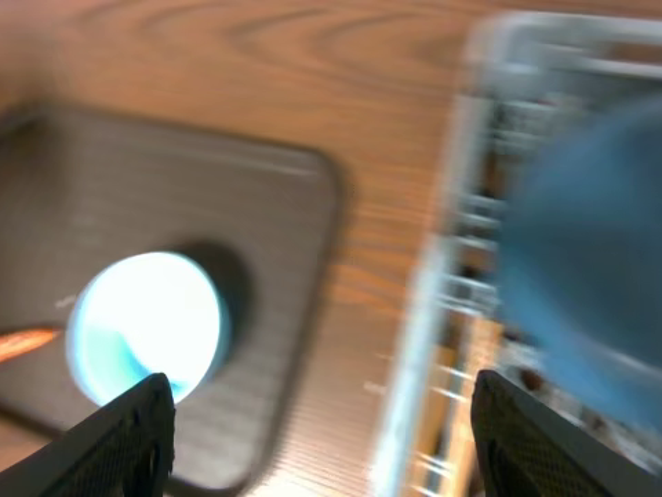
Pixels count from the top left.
Relative to the large dark blue bowl at pixel <628, 268>, is steering to the left a move away from or toward it?
Answer: Away from.
Would turning the camera left swing it away from or toward the small light blue bowl at pixel <149, 315>?
Answer: Toward.
